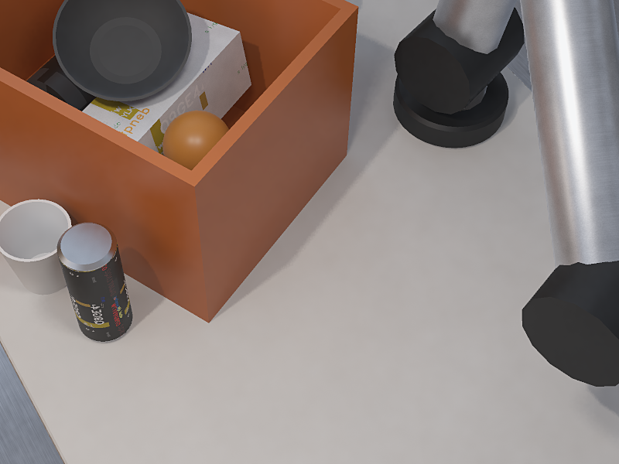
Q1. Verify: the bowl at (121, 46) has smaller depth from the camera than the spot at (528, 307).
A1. no

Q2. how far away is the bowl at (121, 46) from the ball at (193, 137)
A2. around 135 millimetres

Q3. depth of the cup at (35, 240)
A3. around 1081 millimetres

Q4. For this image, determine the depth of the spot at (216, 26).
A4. around 1073 millimetres

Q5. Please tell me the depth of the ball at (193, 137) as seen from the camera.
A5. around 982 millimetres

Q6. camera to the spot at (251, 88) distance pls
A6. around 1179 millimetres

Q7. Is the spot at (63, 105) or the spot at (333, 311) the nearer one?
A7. the spot at (63, 105)

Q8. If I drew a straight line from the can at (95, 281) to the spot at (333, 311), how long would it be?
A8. around 248 millimetres

